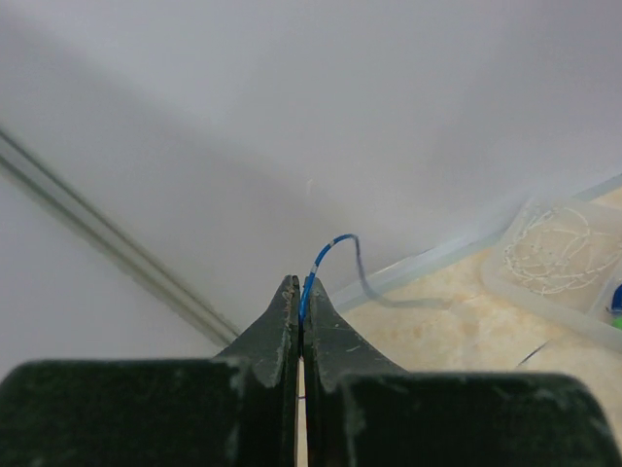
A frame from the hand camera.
the point at (616, 150) camera distance - 25.9 inches
farther item, the point at (28, 277) vs the point at (406, 60) - the point at (406, 60)
the point at (32, 83) z distance from camera - 16.5 inches
the point at (115, 290) observed depth - 21.1 inches
sensor-to-point at (449, 40) distance - 19.1 inches
the point at (41, 76) camera distance - 16.4 inches
